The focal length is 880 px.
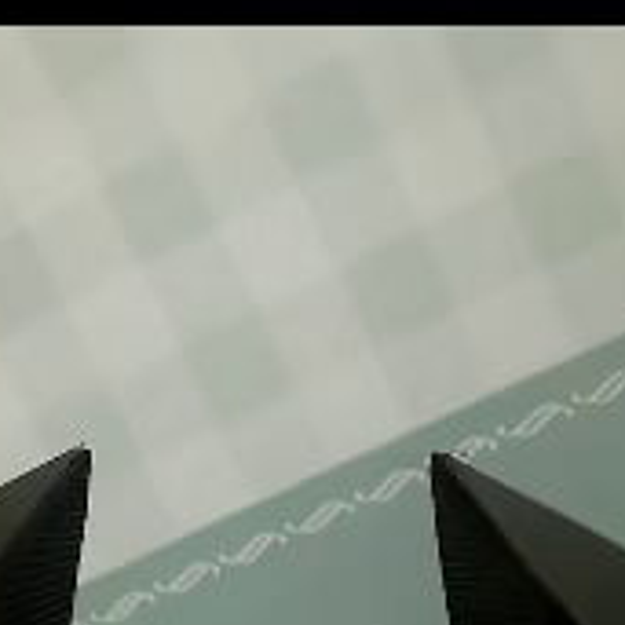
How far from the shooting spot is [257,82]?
377 mm

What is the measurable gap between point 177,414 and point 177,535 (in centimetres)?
5.8

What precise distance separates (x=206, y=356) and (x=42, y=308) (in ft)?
0.26

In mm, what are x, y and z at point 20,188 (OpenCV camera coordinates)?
(-130, -55, 387)

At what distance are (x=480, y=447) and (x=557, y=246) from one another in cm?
9.4

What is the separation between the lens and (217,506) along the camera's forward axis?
401 millimetres

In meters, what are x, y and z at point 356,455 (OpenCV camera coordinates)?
(0.020, 0.064, 0.396)

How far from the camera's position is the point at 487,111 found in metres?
0.37

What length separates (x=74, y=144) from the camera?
0.38 m

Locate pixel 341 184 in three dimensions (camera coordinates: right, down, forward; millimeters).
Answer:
(12, -55, 381)

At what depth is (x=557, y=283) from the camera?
15.06 inches

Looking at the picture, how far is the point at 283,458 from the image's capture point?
39.7cm

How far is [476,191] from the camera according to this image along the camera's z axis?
37.9 centimetres

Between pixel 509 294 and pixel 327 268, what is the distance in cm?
8.0

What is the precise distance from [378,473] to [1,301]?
0.19 m

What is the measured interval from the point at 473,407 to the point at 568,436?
1.71 inches

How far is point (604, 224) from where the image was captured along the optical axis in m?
0.38

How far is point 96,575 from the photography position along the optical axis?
407 mm
